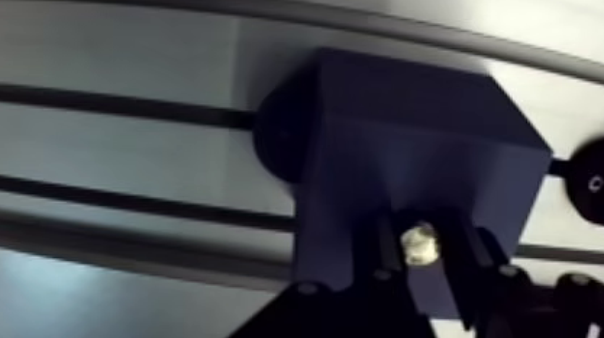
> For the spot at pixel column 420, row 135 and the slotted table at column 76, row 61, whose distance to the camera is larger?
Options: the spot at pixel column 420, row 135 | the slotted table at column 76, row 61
the slotted table at column 76, row 61
